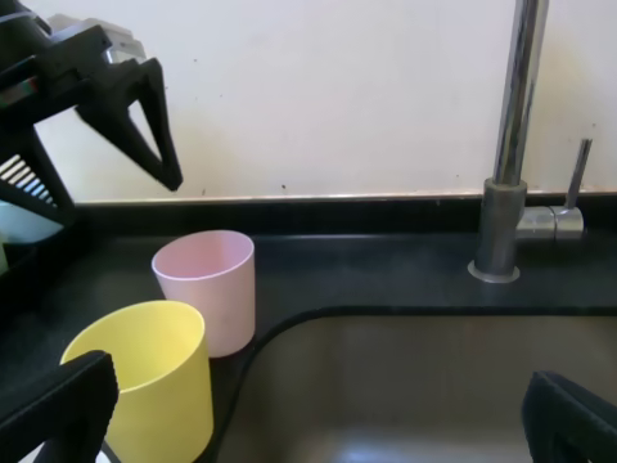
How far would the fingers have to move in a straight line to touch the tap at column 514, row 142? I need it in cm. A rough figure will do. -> 36
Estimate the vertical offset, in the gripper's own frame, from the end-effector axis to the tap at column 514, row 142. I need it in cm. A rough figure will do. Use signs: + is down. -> 3
